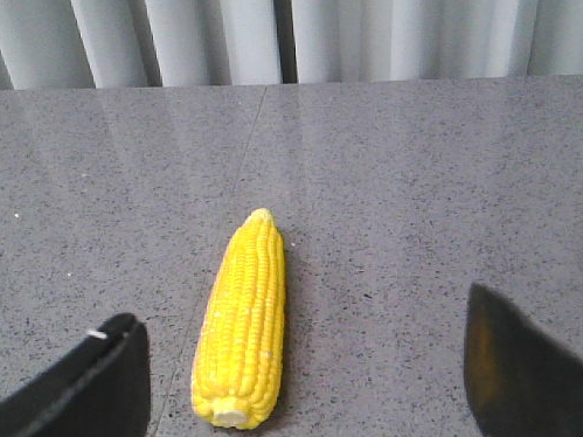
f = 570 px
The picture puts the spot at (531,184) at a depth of 0.503 m.
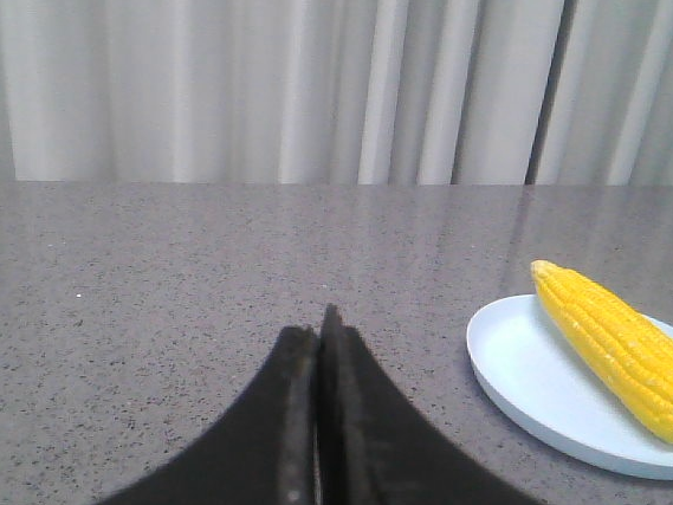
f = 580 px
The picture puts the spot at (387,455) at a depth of 0.071 m.
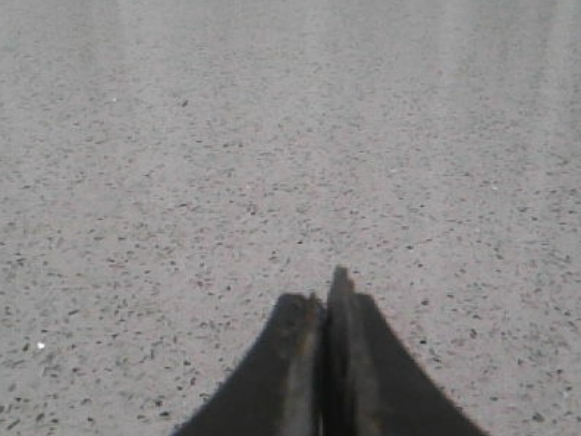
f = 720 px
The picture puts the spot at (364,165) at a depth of 0.322 m.
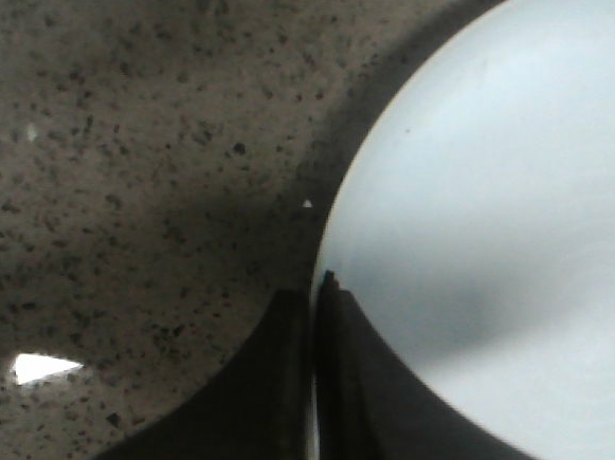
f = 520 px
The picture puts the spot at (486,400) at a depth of 0.143 m.
